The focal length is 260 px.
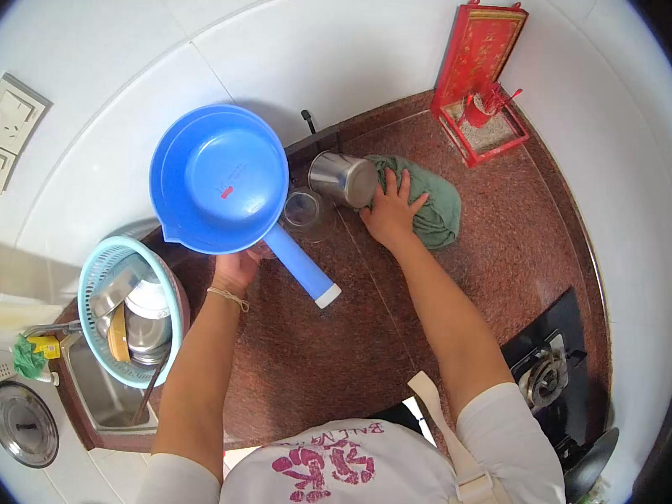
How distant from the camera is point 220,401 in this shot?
285 mm

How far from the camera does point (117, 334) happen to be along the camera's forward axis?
12.49 inches

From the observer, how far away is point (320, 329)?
1.586 ft

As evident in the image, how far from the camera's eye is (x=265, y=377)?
479 mm

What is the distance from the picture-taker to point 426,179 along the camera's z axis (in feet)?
1.555

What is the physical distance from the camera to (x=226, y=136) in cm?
31.7

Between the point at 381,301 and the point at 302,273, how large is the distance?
0.242 metres

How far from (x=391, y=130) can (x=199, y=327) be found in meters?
0.533

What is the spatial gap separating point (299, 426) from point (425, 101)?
759 mm

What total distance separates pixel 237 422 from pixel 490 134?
89.7 cm

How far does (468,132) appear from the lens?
19.71 inches

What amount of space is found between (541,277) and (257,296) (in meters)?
0.634

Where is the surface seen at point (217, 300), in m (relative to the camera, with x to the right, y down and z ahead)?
(-0.178, 0.074, 0.356)

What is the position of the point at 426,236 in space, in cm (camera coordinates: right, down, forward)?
(17.8, -3.1, 48.5)

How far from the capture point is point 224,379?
31.4 cm

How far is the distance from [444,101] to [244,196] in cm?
48.4

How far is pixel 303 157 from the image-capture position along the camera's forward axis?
0.479 metres

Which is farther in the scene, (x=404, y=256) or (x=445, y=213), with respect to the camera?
(x=445, y=213)

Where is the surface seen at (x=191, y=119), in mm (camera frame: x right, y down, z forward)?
(-165, -154, 236)
